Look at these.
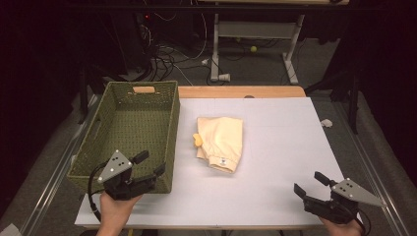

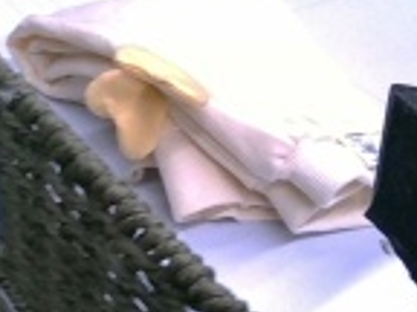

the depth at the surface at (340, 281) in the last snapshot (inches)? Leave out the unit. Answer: 11.3
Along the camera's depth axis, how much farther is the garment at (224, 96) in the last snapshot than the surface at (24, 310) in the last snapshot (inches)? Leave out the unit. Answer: 1.5
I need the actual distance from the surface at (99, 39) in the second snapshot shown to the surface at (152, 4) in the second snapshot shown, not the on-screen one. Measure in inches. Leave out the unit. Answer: 2.3
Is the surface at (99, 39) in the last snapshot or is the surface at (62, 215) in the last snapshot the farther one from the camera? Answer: surface at (99, 39) in the last snapshot
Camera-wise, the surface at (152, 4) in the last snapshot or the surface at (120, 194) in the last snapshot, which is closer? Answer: surface at (120, 194) in the last snapshot
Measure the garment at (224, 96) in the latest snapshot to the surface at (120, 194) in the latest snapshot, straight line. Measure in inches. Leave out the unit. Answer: 5.6
